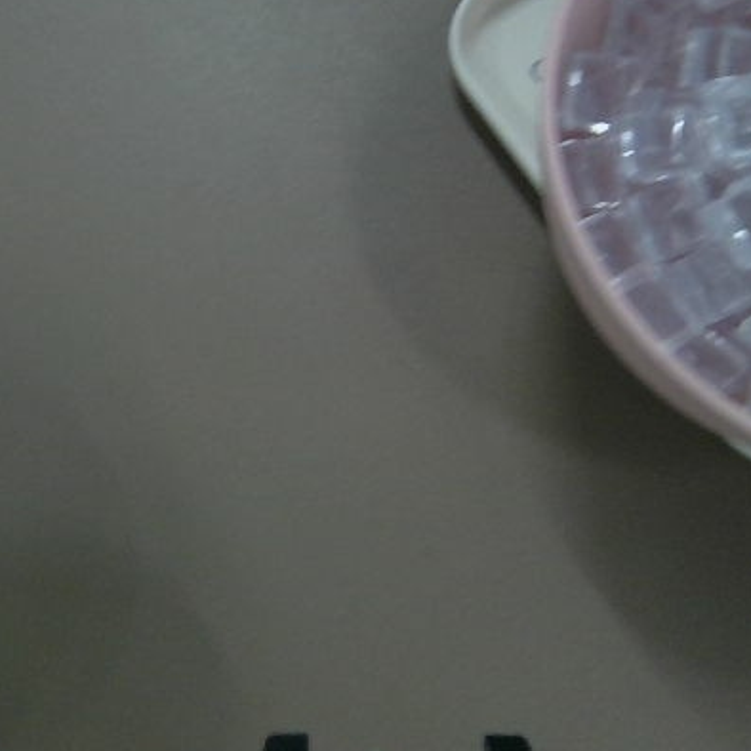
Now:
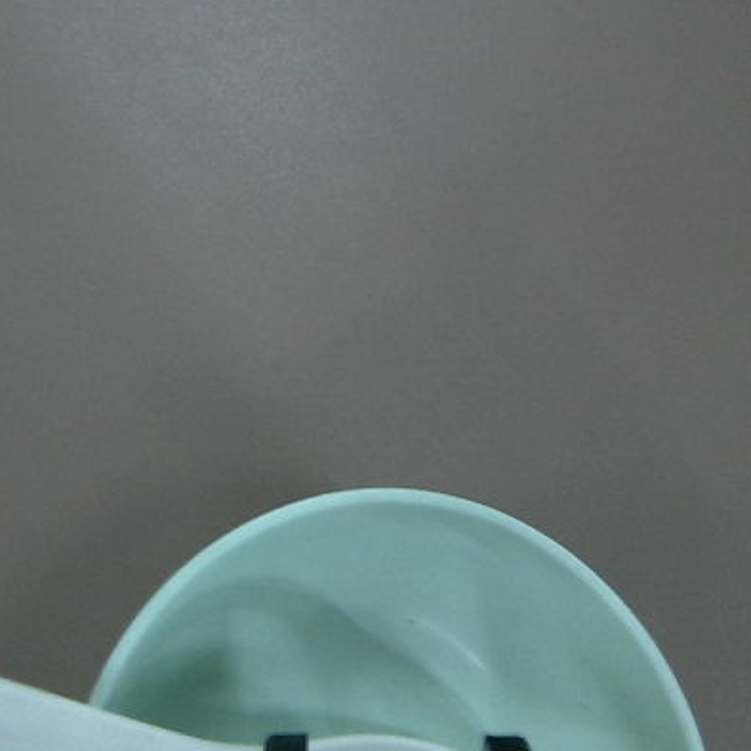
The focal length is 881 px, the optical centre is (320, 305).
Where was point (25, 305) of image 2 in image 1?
out of view
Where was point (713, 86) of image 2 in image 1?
[241, 168]
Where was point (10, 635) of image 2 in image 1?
out of view
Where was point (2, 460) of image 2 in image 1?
out of view
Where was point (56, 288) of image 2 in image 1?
out of view
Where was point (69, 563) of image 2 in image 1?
out of view
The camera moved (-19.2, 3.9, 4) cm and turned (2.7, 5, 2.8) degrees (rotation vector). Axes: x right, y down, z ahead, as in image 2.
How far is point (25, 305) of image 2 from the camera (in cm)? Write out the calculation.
In image 1: out of view, so can't triangulate
Depth ≈ 26.3 cm
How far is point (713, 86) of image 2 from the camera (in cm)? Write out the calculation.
In image 1: (241, 168)
Lens distortion: small
Corrected for the turn = (241, 168) rotated by (-2.7, -5, -2.8) degrees = (158, 215)
Parallax in x = 158 − 713 = -555 px
Pixels from centre = 158 − 320 = -162 px
Depth = (focal length × move right − pixels from centre × move ahead) / parallax = (881 × (-19.2) − (-162) × 4) / (-555) = (-16915.2 − (-648)) / (-555) = -16267.2 / (-555) = 29.3 cm
